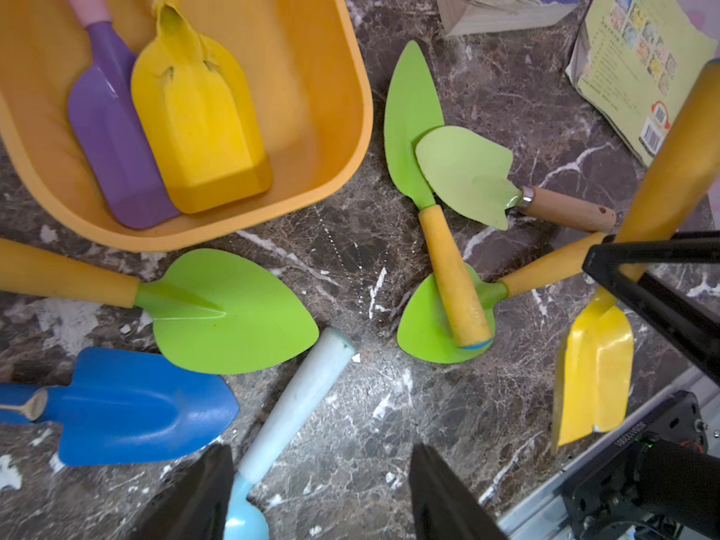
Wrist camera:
Which side of the purple shovel seen at (105, 122) would I tap, right or left as seen in the image, to move it closer to the pale blue shovel seen at (279, 426)?
[A] left
[B] right
A
In the camera's view, should the gripper head left or right to get from the pale blue shovel seen at (279, 426) to the purple shovel seen at (105, 122)?
[A] right
[B] left
B
If the yellow shovel seen at (190, 89) were removed, would the number of items to the right of the gripper, from the camera's view, go down?
[A] no
[B] yes
A
Dragging the yellow shovel seen at (190, 89) to the right in the image: toward the centre or away from the centre?
[A] away from the centre
[B] toward the centre
B
